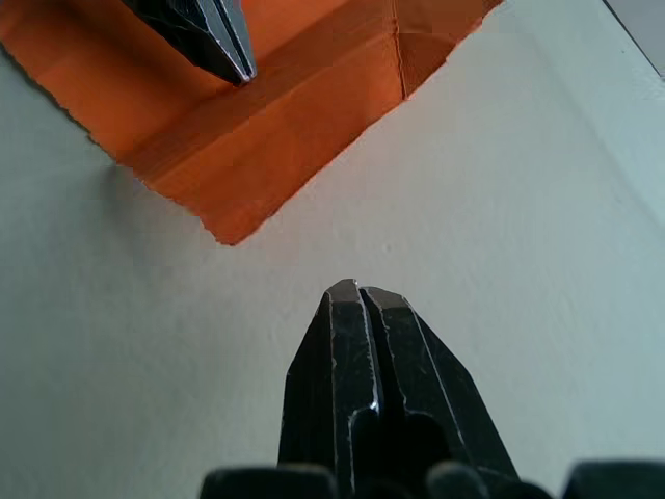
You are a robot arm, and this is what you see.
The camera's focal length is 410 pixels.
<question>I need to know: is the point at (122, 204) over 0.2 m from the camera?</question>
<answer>Nope.</answer>
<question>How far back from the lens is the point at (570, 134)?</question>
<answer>0.19 m.</answer>
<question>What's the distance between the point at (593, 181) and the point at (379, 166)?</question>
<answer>0.10 m.</answer>
